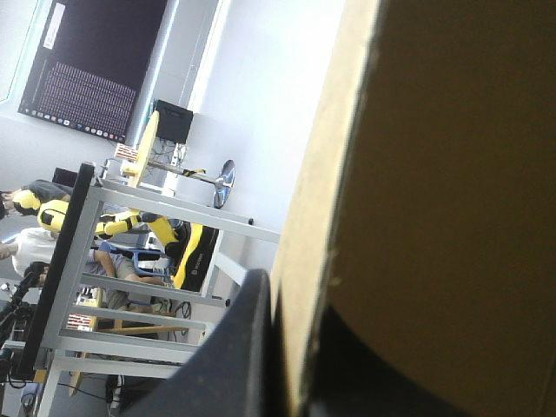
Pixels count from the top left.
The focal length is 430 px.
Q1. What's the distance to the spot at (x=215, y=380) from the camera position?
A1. 0.2 feet

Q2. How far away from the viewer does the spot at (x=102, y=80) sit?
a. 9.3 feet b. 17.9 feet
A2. b

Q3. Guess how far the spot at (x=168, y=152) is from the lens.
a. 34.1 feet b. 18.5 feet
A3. b

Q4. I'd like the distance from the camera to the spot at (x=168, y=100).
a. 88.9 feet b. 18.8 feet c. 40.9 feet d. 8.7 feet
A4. b

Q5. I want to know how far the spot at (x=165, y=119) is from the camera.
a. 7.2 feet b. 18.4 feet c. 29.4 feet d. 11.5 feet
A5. b

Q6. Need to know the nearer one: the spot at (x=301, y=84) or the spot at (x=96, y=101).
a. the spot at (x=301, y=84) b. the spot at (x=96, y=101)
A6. a

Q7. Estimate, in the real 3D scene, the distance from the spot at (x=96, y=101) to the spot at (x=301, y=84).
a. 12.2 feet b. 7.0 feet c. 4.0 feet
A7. a

